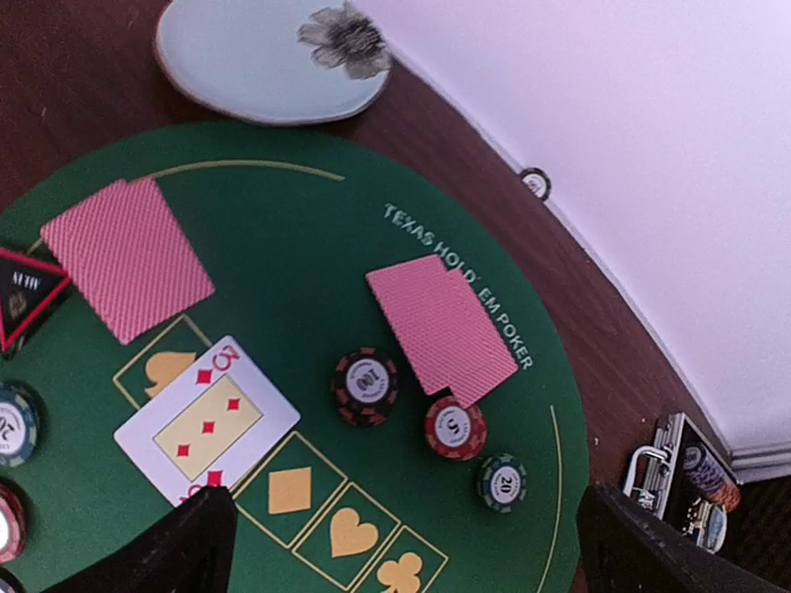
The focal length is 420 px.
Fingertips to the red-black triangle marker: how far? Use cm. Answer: 21.7 centimetres
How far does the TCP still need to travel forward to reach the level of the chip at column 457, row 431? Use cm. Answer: 13.6 centimetres
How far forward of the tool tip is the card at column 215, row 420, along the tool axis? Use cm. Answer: 9.6 centimetres
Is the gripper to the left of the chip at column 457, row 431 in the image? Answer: Yes
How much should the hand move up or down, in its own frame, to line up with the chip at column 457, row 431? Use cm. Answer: Down: 9.5 centimetres
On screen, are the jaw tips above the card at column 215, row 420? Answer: No
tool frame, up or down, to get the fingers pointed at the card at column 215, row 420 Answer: Down
